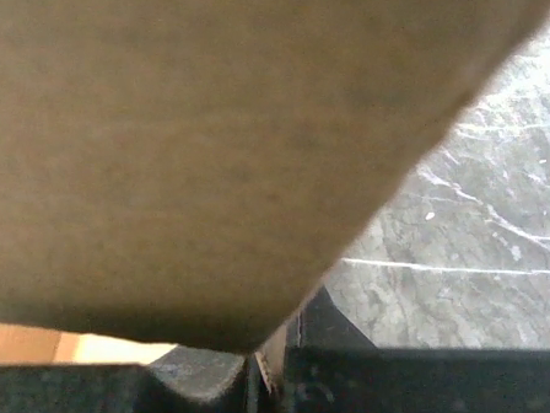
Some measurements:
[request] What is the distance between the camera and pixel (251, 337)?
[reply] The depth is 3.3 in.
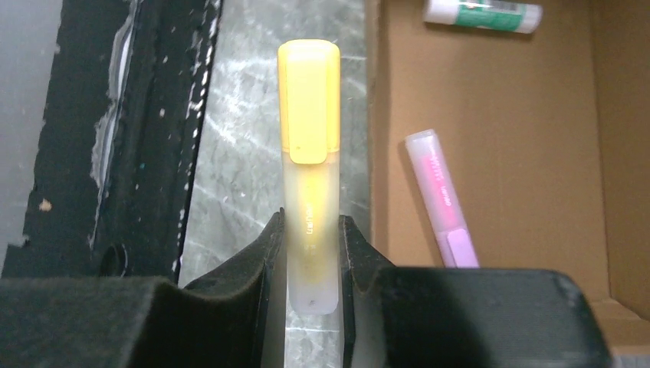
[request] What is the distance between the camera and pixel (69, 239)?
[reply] The depth is 9.5 in.
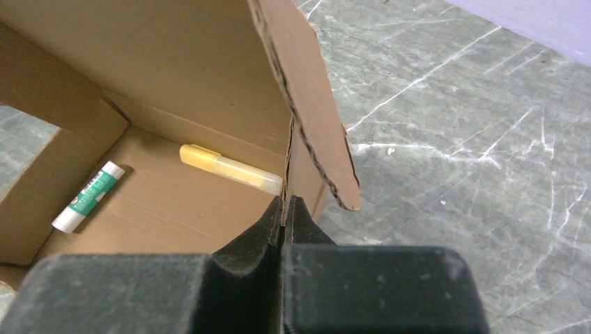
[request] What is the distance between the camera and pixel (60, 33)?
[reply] The depth is 7.6 in.
